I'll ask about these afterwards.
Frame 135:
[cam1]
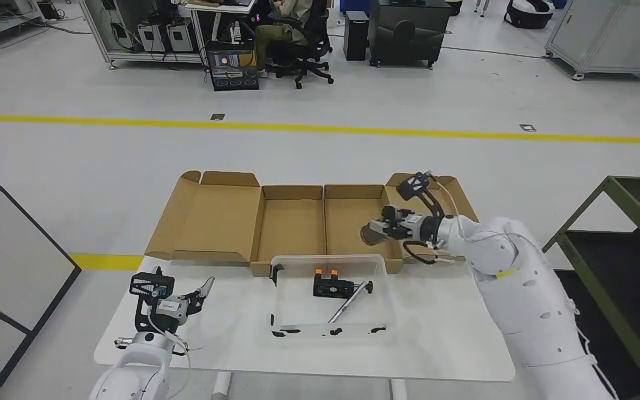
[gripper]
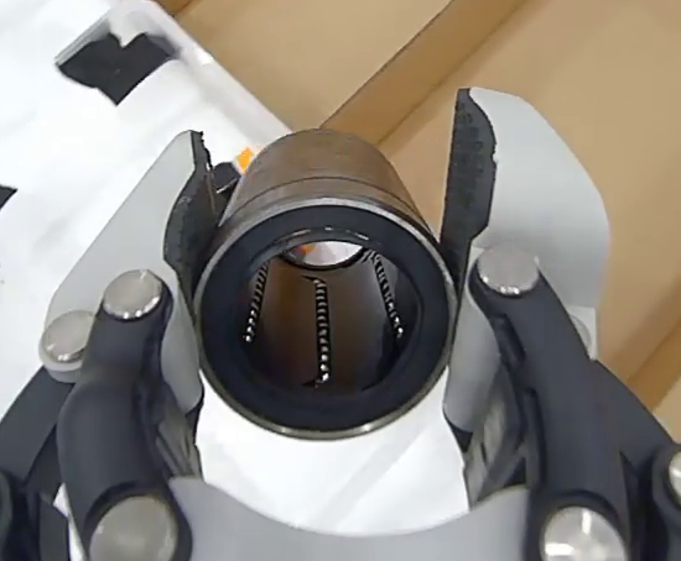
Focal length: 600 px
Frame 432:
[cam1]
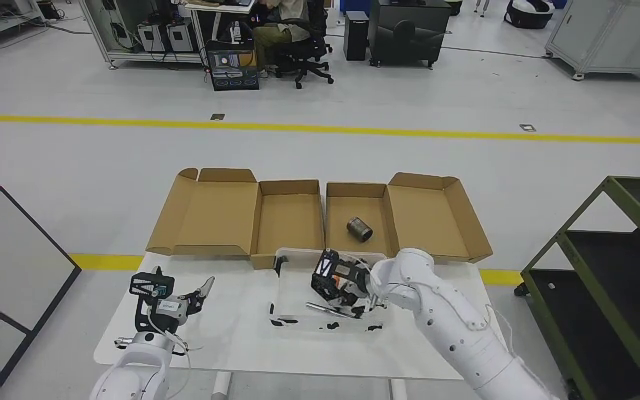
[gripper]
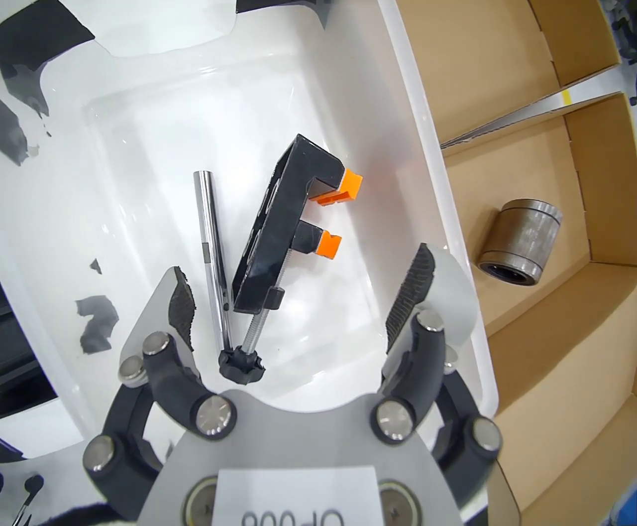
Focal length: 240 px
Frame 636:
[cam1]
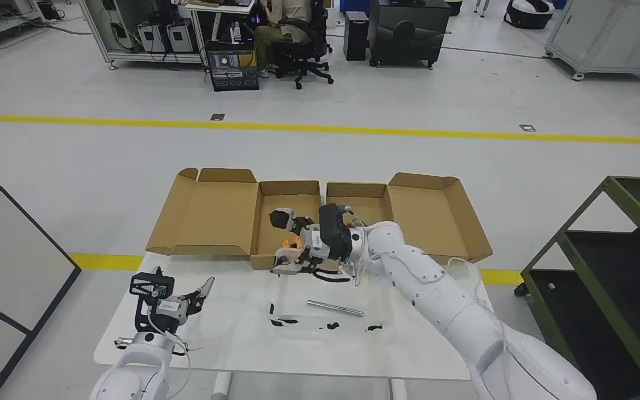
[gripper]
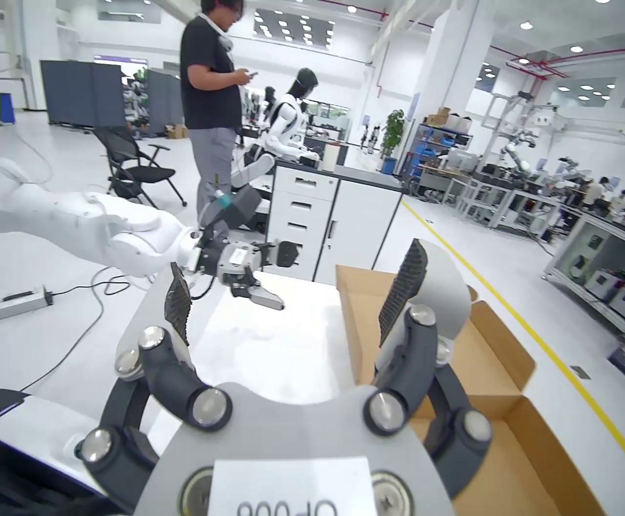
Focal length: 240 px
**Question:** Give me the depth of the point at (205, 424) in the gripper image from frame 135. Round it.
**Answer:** 15 inches

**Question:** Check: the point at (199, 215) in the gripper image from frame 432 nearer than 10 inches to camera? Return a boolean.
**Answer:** true

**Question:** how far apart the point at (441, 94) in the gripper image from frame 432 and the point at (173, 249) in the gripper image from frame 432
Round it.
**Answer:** 11 inches

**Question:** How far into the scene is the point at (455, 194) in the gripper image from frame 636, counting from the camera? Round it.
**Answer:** 188 inches

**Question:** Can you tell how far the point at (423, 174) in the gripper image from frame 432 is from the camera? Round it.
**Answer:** 5 inches

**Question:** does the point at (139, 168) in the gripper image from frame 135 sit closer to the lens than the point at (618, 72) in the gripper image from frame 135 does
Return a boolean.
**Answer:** false

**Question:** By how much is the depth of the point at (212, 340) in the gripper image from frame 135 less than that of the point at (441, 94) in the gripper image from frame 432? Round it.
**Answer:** 5 inches

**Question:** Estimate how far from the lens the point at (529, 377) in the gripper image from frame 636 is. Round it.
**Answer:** 15 inches

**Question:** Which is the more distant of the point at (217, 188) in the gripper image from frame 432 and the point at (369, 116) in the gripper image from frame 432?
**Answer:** the point at (217, 188) in the gripper image from frame 432

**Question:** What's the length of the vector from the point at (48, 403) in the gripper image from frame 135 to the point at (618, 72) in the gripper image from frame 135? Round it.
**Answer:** 15 inches

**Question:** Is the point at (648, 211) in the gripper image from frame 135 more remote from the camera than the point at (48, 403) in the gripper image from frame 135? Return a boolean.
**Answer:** true

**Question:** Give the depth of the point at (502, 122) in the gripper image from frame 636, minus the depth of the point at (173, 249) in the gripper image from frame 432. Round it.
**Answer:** 154 inches

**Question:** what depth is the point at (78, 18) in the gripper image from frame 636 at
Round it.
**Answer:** 193 inches

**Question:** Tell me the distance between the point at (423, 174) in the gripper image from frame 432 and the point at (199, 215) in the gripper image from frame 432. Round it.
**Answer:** 6 inches

